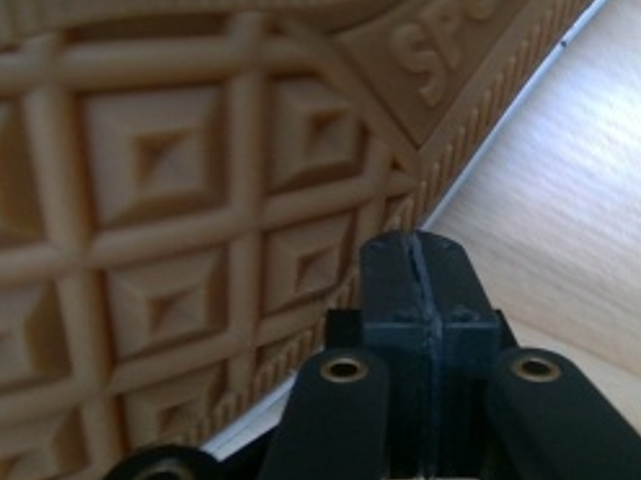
Relative to the camera, the patterned sole located at (71, 187) sits at a depth of 0.07 metres.
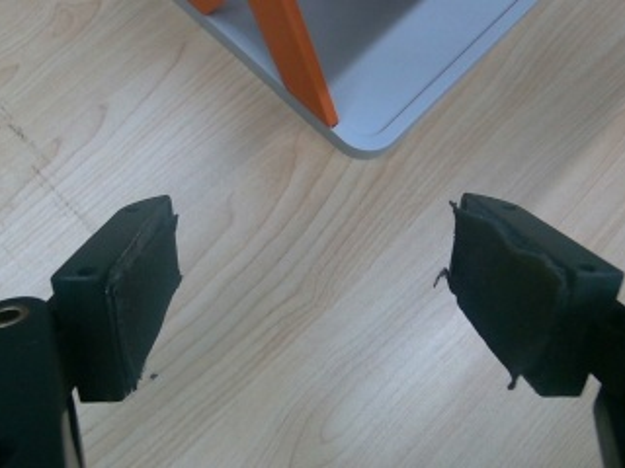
Relative to the camera, the stand located at (381, 108) sits at a depth of 0.26 metres.
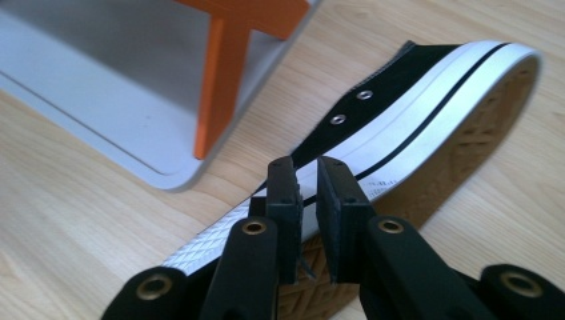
Relative to the camera, the point at (63, 272) sits at a depth of 0.19 metres.
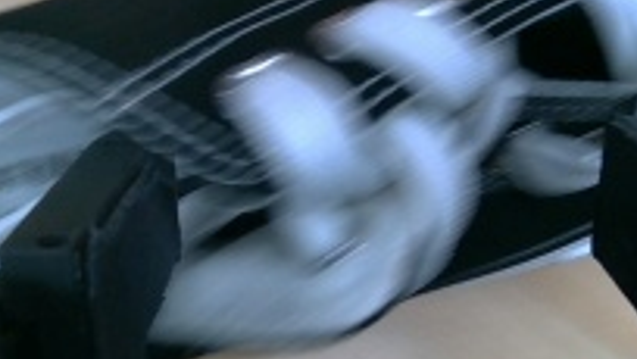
Relative to the camera, the point at (523, 344) sits at a depth of 0.18 metres.
